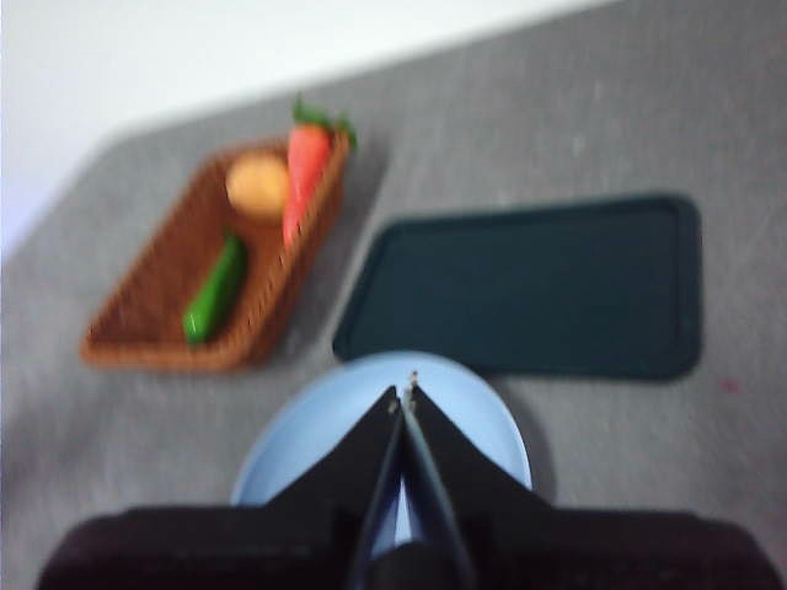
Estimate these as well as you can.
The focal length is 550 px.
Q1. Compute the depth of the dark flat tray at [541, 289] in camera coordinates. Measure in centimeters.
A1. 42

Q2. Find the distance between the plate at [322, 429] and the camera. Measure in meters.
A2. 0.41

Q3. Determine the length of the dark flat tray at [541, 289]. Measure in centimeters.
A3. 27

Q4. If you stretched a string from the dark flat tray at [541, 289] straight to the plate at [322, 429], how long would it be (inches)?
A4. 8

